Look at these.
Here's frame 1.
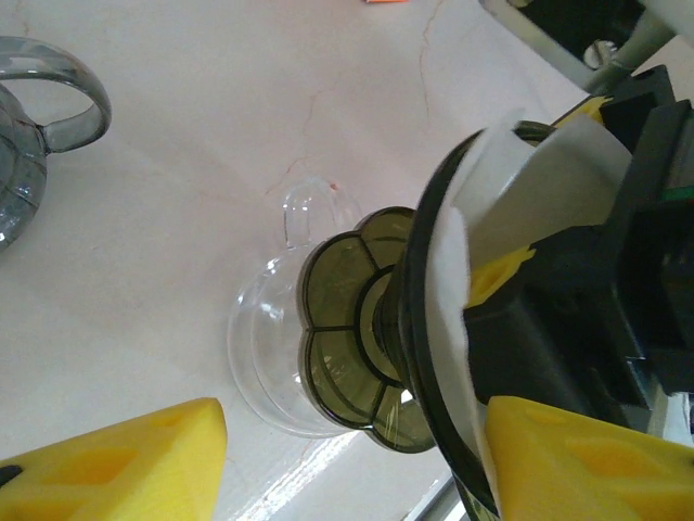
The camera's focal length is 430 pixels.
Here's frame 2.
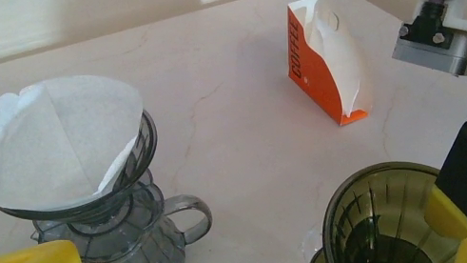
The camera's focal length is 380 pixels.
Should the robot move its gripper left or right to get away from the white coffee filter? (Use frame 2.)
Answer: Right
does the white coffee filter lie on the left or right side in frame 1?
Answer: Right
